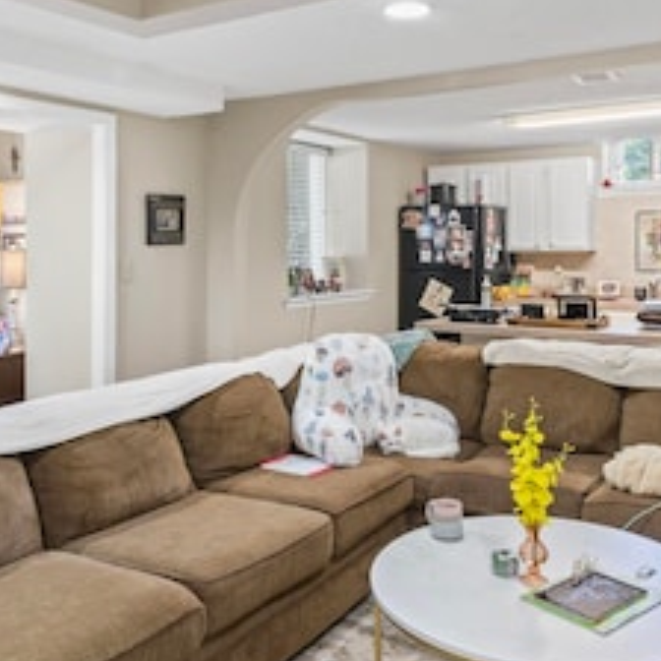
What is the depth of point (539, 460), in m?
2.23
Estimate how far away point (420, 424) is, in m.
3.60
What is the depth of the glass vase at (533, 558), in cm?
228.7
